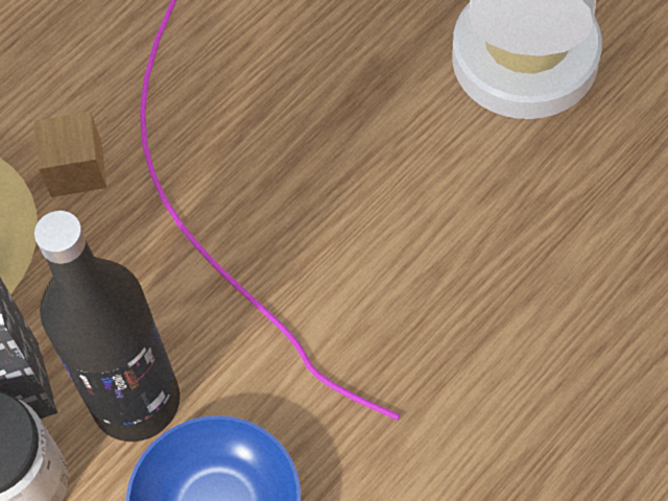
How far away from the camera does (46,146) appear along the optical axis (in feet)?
4.09

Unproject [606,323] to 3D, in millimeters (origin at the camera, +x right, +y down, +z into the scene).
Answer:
(231, 62, 1202)

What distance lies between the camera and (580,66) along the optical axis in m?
1.28

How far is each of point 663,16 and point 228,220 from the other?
458 mm

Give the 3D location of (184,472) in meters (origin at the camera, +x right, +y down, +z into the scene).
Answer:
(-0.122, 0.181, 1.152)

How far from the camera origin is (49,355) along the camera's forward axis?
1.21 m

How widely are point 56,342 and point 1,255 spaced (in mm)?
264

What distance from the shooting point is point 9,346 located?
1.05 meters

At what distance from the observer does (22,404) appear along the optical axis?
42.38 inches

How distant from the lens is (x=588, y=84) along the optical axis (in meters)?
1.29

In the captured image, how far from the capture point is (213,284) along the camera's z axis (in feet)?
4.05

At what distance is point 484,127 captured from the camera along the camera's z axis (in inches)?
51.01

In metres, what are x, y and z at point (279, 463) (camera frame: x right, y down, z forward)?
(-0.044, 0.171, 1.137)

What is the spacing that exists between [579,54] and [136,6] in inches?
16.90

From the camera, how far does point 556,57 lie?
1.27 metres
